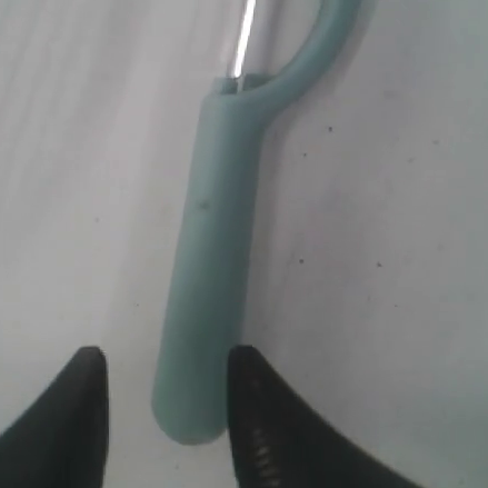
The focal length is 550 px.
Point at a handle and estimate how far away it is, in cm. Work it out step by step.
Location: (206, 297)
Opposite edges: (184, 443), (237, 106)
Size in pixels = √((237 - 184)² + (443 - 106)²) = 341 px
Actual size ≈ 10.0 cm
Depth = focal length × actual size / size in pixels = 550 × 10.0 / 341 = 16.1 cm
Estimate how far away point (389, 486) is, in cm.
6.9
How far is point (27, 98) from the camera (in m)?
0.15
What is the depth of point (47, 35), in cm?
14.5
